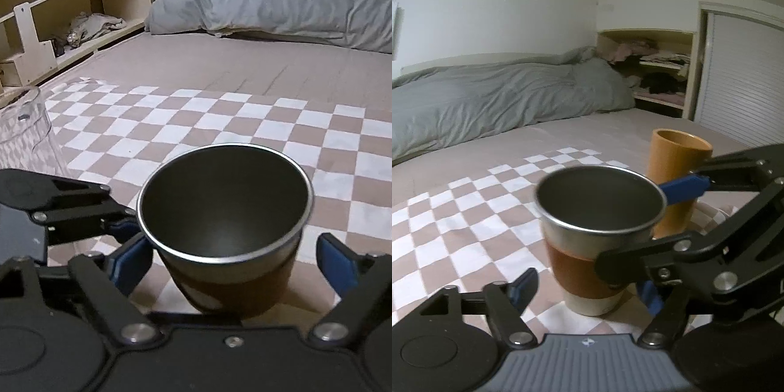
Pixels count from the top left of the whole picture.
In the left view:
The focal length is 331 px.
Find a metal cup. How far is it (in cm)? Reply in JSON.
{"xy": [226, 230], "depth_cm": 17.7}
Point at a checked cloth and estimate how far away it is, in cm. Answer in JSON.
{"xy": [363, 150], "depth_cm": 34.3}
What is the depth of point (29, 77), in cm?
70.4
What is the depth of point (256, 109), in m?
0.435
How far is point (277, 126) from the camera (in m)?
0.397
